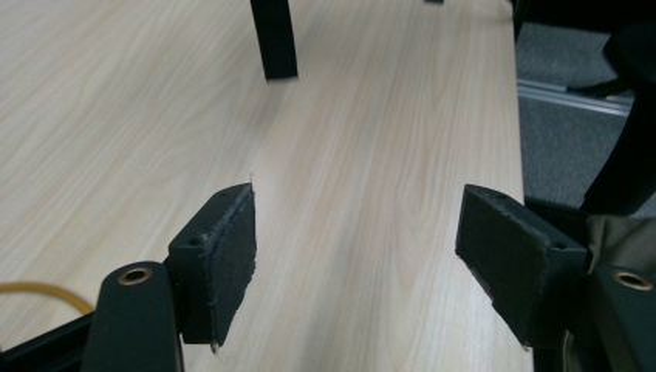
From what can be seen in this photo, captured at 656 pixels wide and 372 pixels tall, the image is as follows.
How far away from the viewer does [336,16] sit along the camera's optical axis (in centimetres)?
35.2

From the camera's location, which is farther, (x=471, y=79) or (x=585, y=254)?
(x=471, y=79)

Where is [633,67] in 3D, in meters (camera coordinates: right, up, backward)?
(0.272, 0.106, -0.297)

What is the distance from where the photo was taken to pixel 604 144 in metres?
1.127

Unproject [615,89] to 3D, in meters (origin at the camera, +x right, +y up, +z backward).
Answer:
(1.030, 0.348, -1.196)

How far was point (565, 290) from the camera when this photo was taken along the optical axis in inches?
2.77

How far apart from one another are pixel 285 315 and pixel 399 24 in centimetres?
30.3

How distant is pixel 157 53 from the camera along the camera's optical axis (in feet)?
1.043

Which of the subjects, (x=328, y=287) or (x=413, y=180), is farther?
(x=413, y=180)

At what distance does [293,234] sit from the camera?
213 mm

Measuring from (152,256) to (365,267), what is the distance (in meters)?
0.131

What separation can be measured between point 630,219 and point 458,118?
0.229m

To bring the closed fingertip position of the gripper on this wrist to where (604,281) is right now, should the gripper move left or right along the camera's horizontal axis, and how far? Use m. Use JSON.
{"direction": "right", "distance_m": 0.043}

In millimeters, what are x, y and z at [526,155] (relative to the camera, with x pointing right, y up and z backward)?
(654, 100, -1100)

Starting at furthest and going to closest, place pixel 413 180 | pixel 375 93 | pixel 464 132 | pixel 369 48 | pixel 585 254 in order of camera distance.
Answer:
pixel 369 48 → pixel 375 93 → pixel 464 132 → pixel 413 180 → pixel 585 254

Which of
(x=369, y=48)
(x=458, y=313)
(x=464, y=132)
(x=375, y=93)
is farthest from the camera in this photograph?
(x=369, y=48)

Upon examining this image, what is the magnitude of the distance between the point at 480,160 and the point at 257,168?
0.535ft

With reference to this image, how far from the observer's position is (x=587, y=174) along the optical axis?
105.8cm

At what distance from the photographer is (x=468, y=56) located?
0.315 metres

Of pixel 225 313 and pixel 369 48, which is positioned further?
pixel 369 48

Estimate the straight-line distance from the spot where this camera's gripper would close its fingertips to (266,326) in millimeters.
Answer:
106

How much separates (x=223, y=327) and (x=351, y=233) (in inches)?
5.63

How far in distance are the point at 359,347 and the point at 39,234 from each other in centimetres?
21.2

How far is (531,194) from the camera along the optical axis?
1012 millimetres

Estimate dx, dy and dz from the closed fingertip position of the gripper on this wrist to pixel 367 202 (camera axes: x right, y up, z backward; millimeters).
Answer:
(17, -3, -113)

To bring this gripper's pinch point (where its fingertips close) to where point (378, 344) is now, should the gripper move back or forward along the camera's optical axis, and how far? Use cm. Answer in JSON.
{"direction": "forward", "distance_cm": 6.4}

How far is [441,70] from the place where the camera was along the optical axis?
0.996 feet
